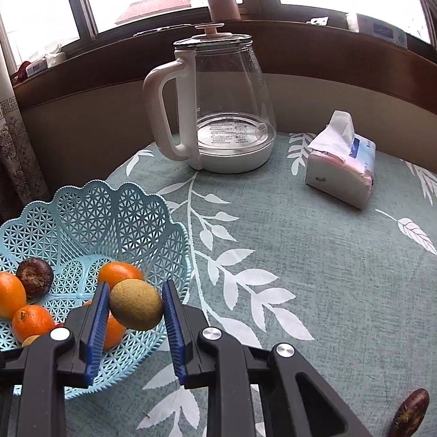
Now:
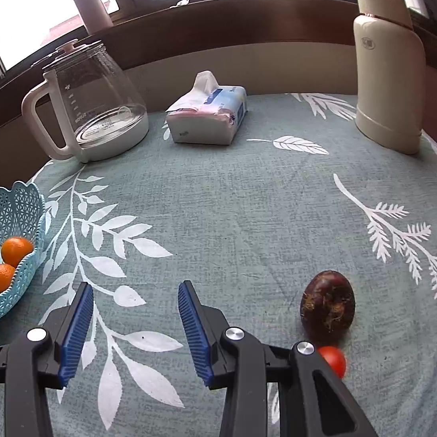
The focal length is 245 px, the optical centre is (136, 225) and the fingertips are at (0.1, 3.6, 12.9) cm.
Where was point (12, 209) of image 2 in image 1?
[111, 213]
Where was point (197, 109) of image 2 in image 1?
[344, 160]
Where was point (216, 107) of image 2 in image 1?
[361, 165]
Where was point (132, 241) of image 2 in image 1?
[274, 310]
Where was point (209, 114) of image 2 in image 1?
[356, 172]
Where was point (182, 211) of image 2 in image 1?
[327, 287]
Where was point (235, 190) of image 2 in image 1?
[372, 275]
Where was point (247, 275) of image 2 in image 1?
[368, 376]
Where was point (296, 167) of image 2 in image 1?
[416, 264]
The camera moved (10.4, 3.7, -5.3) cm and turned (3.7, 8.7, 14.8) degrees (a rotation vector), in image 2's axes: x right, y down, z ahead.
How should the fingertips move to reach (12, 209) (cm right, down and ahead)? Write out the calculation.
In image 1: (111, 213)
Lens distortion: too large to triangulate
Depth ≈ 30.2 cm
Right of the camera ≈ -16.8 cm
Down from the camera ≈ -2.2 cm
Offset = (right, down, depth) − fingertips = (-16.8, -2.2, 30.2) − (0.1, 3.6, 12.9) = (-16.9, -5.8, 17.3) cm
Would closing now pinch that exact spot? no
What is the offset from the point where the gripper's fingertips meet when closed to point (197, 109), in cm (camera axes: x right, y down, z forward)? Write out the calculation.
In image 1: (344, 160)
Lens distortion: too large to triangulate
Depth ≈ 29.4 cm
Right of the camera ≈ 8.2 cm
Down from the camera ≈ -15.4 cm
Offset = (right, down, depth) − fingertips = (8.2, -15.4, 29.4) − (0.1, 3.6, 12.9) = (8.1, -19.0, 16.5) cm
Would closing now pinch that exact spot? no
